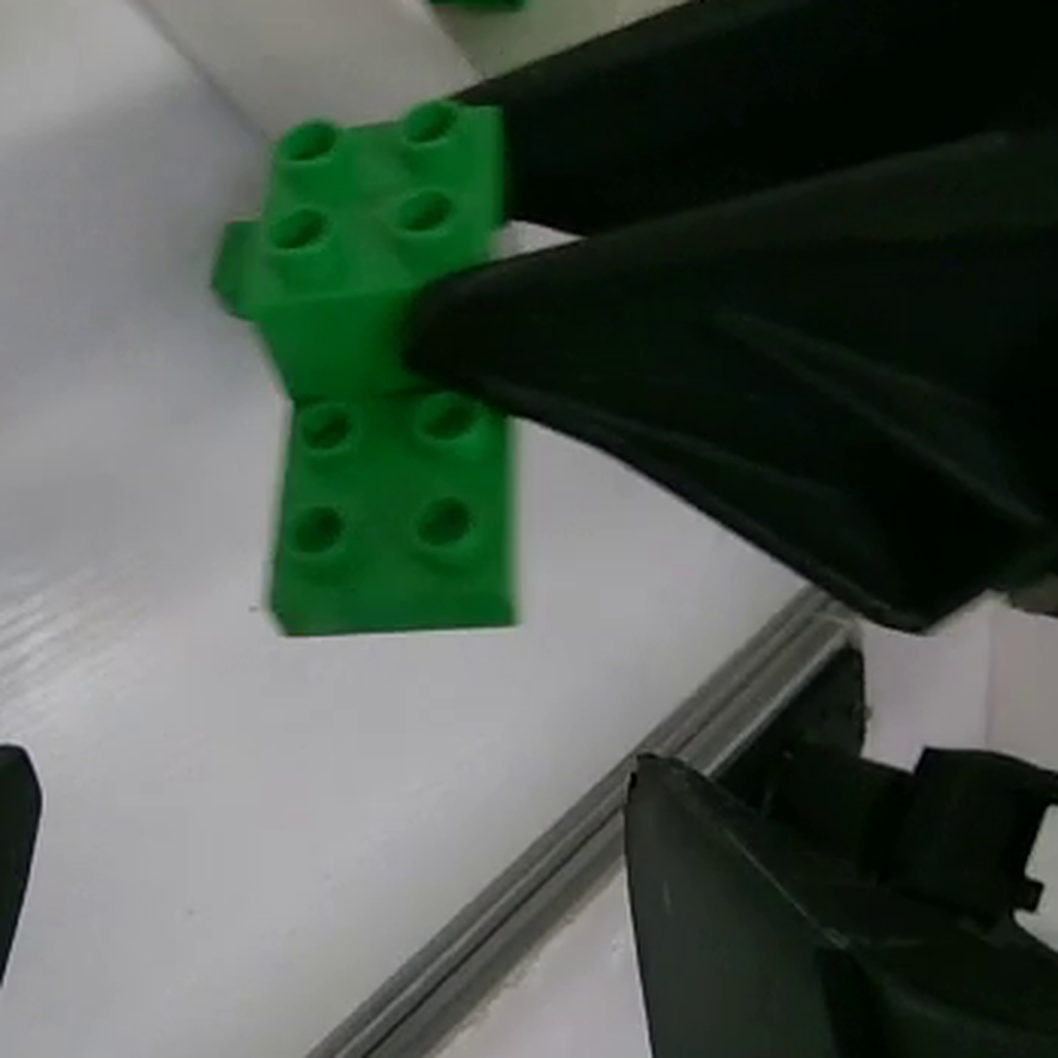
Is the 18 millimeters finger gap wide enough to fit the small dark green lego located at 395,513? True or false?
false

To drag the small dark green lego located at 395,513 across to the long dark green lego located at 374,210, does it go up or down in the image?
up

